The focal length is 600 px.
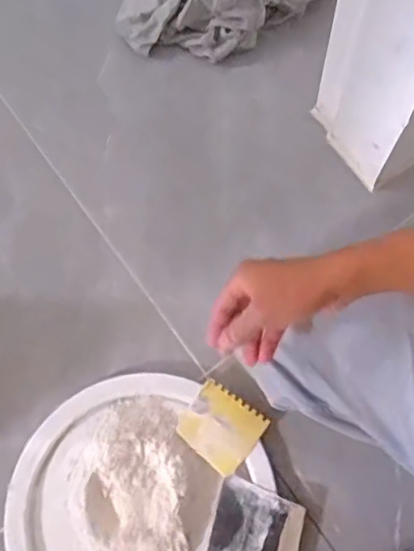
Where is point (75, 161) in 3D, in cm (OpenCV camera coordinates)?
(-18.0, -15.7, 82.5)

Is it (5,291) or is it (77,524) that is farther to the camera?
(5,291)

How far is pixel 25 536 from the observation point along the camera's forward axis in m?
0.69

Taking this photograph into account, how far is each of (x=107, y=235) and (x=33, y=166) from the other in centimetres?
15.1

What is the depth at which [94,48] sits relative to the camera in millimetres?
861

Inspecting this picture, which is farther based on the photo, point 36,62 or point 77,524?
point 36,62

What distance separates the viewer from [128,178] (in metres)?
0.84

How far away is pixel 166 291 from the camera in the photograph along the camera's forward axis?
2.592ft

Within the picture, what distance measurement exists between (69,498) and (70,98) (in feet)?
1.73

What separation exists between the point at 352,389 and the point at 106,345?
375 millimetres

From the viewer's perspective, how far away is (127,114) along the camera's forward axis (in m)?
0.85

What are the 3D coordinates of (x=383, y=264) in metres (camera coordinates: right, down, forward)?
(0.138, -0.009, 0.459)

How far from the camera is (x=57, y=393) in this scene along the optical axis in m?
0.80

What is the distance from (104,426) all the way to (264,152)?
0.43m

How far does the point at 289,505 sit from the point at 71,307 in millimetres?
376

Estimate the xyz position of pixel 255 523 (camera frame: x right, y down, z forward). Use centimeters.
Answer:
(5.6, 27.9, 68.4)

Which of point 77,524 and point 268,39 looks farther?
point 268,39

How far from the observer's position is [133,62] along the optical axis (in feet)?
2.81

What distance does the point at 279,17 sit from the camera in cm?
84.3

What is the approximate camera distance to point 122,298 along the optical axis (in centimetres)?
81.8

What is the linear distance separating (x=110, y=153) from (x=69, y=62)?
147 mm
